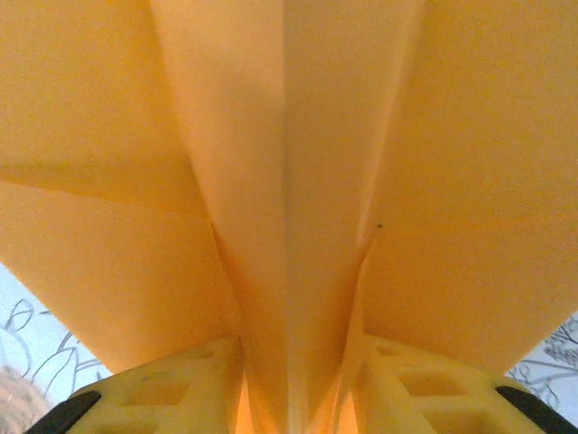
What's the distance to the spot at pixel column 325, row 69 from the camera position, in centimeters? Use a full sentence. The spot at pixel column 325, row 69 lies at roughly 7.1 cm from the camera.
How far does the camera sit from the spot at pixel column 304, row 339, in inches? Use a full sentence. The distance from the camera to the spot at pixel column 304, row 339 is 3.3 in.
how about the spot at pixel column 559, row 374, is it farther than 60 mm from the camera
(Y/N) Y.
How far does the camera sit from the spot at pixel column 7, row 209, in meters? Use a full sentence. From the lens, the spot at pixel column 7, row 209 is about 0.078 m away.
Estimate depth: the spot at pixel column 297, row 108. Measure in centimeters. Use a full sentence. The spot at pixel column 297, row 108 has a depth from the camera of 7.0 cm.
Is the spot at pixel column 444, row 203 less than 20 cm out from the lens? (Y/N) Y.
